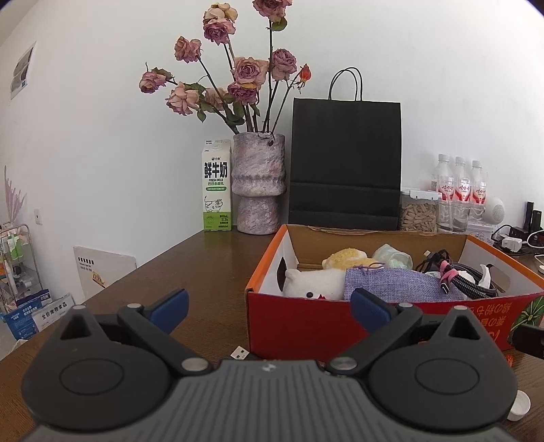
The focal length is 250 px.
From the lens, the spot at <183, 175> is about 74.5 cm away.
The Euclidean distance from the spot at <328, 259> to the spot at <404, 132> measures 49.0 cm.
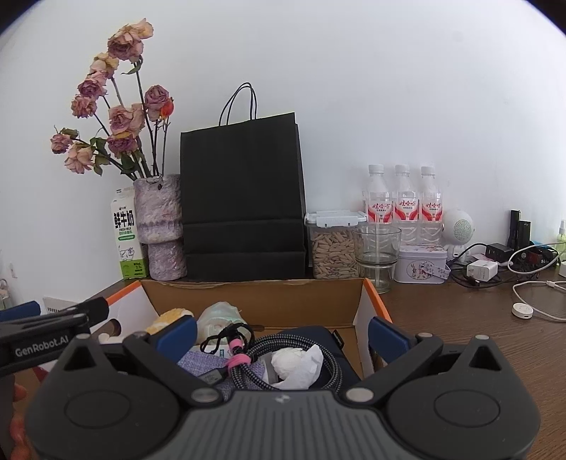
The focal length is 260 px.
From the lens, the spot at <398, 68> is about 47.2 cm away.
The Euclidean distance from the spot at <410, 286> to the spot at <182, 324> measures 45.0 cm.
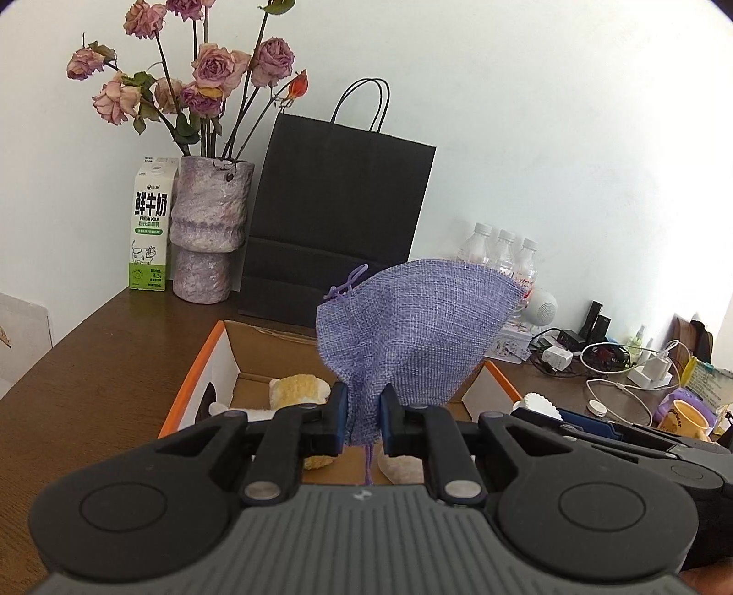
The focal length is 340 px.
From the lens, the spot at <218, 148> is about 48.1 cm away.
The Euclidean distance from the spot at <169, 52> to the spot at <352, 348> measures 70.8 cm.
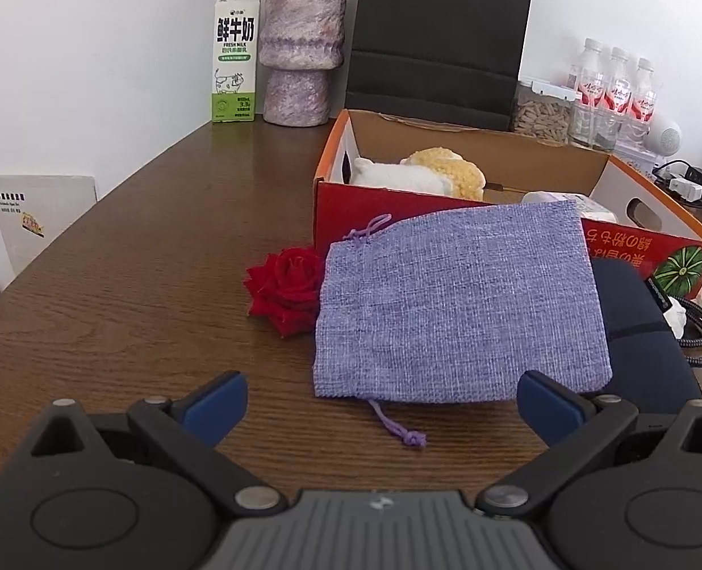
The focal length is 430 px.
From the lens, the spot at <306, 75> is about 59.2 cm away.
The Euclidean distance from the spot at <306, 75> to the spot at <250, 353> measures 50.8 cm.
